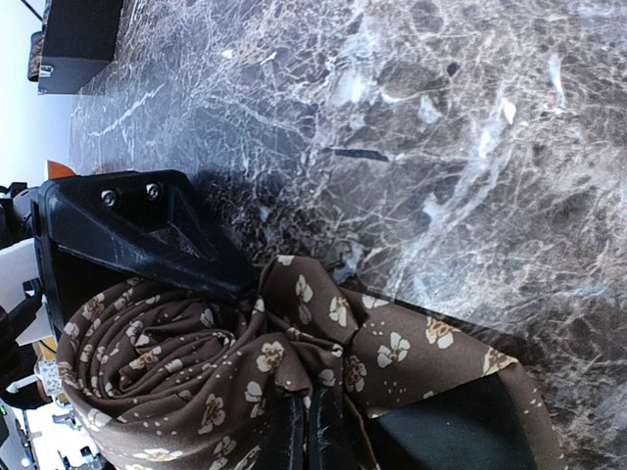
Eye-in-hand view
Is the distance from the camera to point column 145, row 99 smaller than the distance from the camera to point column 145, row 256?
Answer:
no
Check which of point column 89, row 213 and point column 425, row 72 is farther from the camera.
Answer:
Probably point column 89, row 213.
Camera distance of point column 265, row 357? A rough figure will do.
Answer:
Maybe 85 millimeters.
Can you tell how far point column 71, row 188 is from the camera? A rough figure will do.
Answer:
Point column 71, row 188 sits about 104 millimeters away.
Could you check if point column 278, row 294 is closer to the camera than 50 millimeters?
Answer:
no
